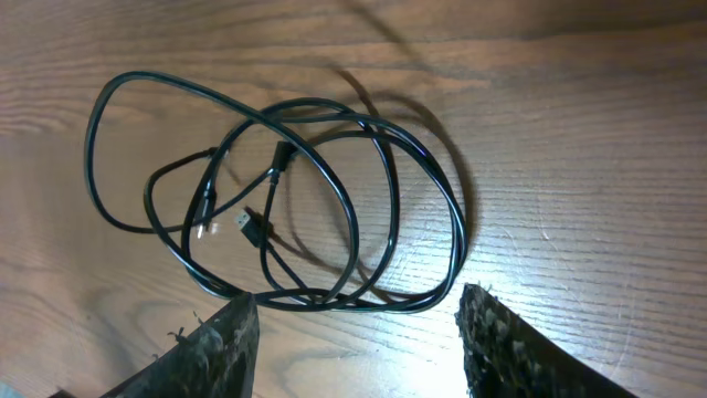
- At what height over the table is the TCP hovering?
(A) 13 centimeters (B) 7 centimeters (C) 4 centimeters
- A
